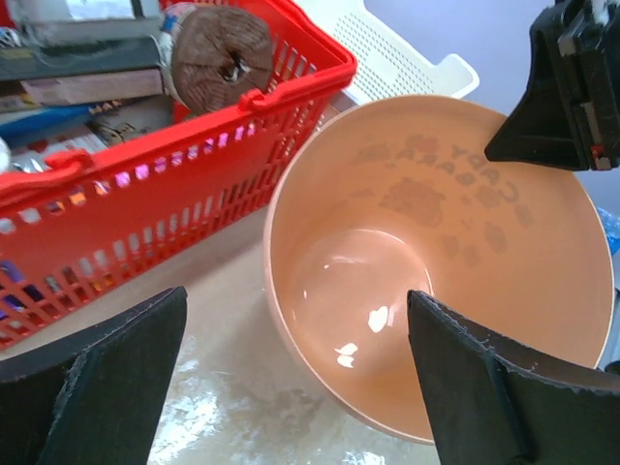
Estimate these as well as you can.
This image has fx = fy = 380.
Prompt: Forward gap along the tool axis between gripper tips and the red basket at pixel [89, 223] (centimetres)? Answer in a sentence.
Response: That'd be 12.7 cm.

Prompt: how far is the red basket at pixel [89, 223] off the gripper centerline, left or right (centimetres)? Tell me briefly.
Response: About 17.2 cm to the left.

